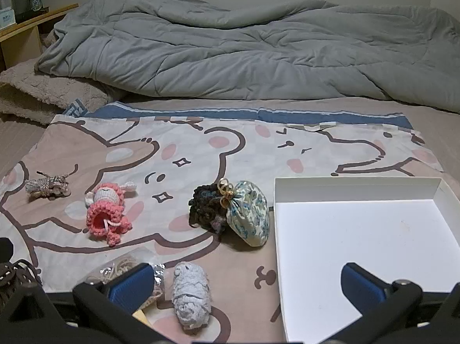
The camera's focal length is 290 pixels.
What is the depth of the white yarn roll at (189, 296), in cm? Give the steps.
True size: about 4.5 cm
Edge pixels: (171, 296), (211, 296)
Apparent size = 211 - 171 = 40 px
Depth = focal length * true size / apparent size = 290 * 4.5 / 40 = 32.6 cm
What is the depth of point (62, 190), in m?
0.49
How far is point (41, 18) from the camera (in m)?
0.82
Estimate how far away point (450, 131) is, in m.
0.71
